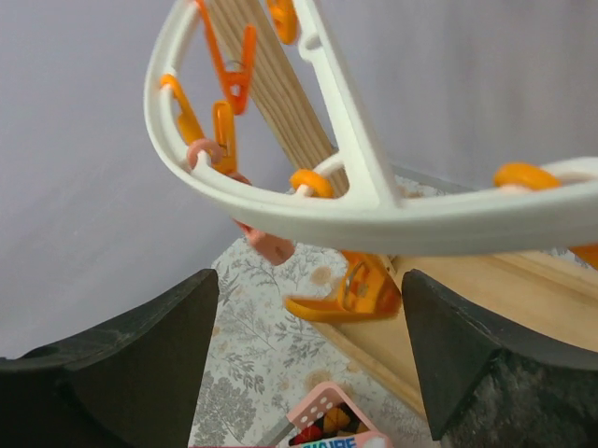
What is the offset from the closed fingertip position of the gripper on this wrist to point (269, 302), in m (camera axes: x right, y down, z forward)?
(-0.054, 0.114, 0.538)

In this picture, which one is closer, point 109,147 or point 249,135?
point 109,147

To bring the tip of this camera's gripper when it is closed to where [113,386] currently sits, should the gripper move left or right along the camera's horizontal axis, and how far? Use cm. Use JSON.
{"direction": "left", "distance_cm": 3.8}

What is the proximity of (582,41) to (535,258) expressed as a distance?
0.247 metres

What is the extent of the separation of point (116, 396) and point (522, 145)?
561mm

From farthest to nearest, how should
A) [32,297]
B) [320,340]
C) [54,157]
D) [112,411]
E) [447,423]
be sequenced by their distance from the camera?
[32,297] → [54,157] → [320,340] → [447,423] → [112,411]

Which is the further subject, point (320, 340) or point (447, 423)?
point (320, 340)

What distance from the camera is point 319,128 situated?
1.416 feet

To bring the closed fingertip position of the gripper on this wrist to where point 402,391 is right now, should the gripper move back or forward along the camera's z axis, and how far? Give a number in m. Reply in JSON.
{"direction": "forward", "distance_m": 0.314}

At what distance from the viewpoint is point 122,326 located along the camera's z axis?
0.091 metres

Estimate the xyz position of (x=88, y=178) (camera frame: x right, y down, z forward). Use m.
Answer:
(-0.359, -0.077, 0.698)

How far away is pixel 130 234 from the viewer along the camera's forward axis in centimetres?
77.2

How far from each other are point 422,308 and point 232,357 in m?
0.573

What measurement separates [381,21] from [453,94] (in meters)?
0.137

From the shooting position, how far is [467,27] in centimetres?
44.9

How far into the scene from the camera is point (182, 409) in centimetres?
11.1

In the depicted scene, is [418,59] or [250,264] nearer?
[418,59]

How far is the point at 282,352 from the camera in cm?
60.8

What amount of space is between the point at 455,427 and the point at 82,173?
2.397ft

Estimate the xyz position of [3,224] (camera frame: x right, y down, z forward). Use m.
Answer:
(-0.469, 0.001, 0.650)

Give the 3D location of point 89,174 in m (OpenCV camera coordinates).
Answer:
(-0.356, -0.085, 0.696)

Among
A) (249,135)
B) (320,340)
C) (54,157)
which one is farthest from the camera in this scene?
(249,135)

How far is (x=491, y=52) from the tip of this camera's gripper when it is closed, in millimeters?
425

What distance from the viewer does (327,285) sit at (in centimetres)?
65.5

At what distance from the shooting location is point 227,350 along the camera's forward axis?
659 mm

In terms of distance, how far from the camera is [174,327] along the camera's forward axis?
105 millimetres

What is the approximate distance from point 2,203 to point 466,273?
706 millimetres
